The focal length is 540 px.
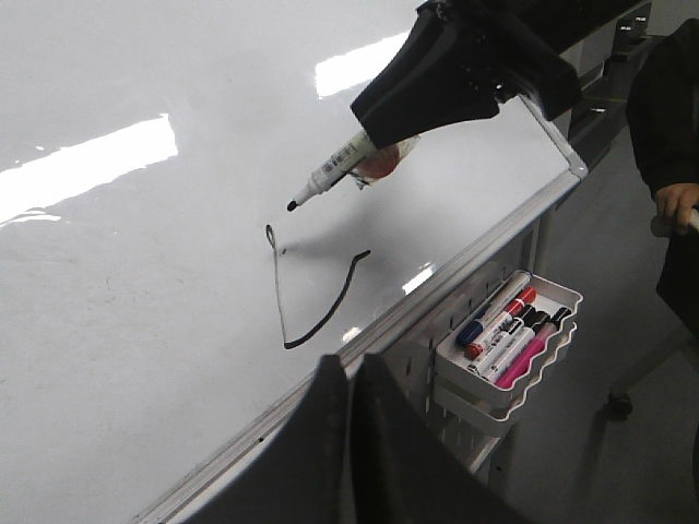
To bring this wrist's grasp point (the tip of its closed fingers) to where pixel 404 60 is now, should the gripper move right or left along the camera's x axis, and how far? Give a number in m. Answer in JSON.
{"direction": "right", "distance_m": 0.031}

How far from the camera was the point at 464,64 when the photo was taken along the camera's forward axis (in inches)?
11.35

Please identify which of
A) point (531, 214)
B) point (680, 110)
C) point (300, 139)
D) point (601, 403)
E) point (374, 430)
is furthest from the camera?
point (601, 403)

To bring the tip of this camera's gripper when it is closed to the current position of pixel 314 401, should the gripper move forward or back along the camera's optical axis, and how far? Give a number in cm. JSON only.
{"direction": "back", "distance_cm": 2.6}

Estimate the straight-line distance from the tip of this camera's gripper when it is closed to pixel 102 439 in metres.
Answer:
0.197

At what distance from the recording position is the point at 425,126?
305mm

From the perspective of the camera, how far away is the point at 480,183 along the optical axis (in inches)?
19.61

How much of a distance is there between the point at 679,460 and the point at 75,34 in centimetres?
155.8

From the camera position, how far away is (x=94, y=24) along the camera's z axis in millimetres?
349

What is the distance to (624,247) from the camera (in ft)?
6.264

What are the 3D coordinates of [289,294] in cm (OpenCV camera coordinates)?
(-3.9, 3.5, 34.5)

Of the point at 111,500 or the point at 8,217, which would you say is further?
the point at 8,217

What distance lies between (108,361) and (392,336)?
0.177m

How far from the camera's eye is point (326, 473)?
0.232 feet

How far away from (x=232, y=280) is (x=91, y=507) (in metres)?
0.134

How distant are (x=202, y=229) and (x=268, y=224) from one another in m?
0.045

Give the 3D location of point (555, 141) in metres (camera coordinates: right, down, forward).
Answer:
(0.228, -0.110, 0.601)

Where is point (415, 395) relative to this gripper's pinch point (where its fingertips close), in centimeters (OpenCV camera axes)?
(6.8, 12.8, 44.3)

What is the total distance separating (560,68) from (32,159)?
0.902 feet

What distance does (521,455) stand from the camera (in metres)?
1.305

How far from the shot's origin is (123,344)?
282 mm

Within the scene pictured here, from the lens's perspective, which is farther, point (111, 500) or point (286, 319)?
point (286, 319)

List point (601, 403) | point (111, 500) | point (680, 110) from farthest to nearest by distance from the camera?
point (601, 403), point (680, 110), point (111, 500)

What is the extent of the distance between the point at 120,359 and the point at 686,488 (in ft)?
4.798

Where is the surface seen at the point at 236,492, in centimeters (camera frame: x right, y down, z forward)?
(-1.4, 3.1, 6.6)

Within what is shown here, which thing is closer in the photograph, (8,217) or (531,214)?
(8,217)

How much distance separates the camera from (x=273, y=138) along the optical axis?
15.34 inches
